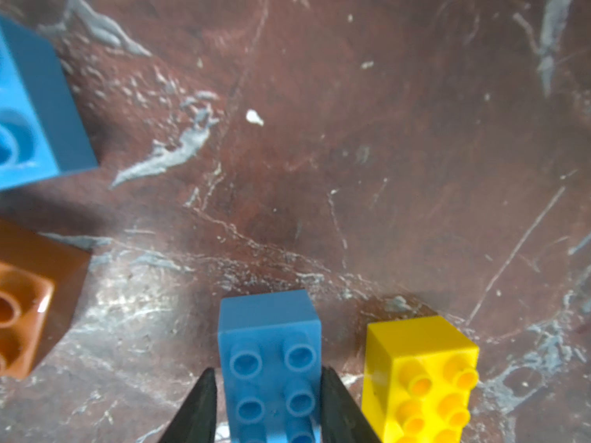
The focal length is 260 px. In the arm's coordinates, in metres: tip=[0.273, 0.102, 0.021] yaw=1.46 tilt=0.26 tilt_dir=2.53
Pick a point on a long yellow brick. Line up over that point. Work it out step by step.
Long yellow brick: at (423, 366)
Spot straight below the gripper: (269, 381)
Offset right in the picture ≈ 0.051 m
Offset up in the picture ≈ 0.008 m
Picture right, in the arm's axes = (cos(yaw), sin(yaw)) = (cos(1.46), sin(1.46)) = (0.111, 0.994)
Picture up, in the arm's axes = (-sin(yaw), cos(yaw)) = (-0.994, 0.111)
Move = offset right · picture right + offset up · picture up = 0.051 · (0.111, 0.994) + 0.008 · (-0.994, 0.111) = (-0.002, 0.052) m
Target = tip + move = (0.273, 0.102) + (-0.002, 0.052) = (0.271, 0.154) m
Distance to move = √((-0.002)² + 0.052²) = 0.052 m
Already lined up (within 0.02 m)? 0.052 ≥ 0.02, so no
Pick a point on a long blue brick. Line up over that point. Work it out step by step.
Long blue brick: at (270, 321)
Spot straight below the gripper: (269, 381)
Offset right in the picture ≈ -0.001 m
Offset up in the picture ≈ 0.026 m
Picture right, in the arm's axes = (cos(yaw), sin(yaw)) = (cos(1.46), sin(1.46)) = (0.111, 0.994)
Picture up, in the arm's axes = (-sin(yaw), cos(yaw)) = (-0.994, 0.111)
Move = offset right · picture right + offset up · picture up = -0.001 · (0.111, 0.994) + 0.026 · (-0.994, 0.111) = (-0.026, 0.002) m
Target = tip + move = (0.273, 0.102) + (-0.026, 0.002) = (0.247, 0.104) m
Distance to move = √((-0.026)² + 0.002²) = 0.026 m
Already lined up (within 0.02 m)? 0.026 ≥ 0.02, so no
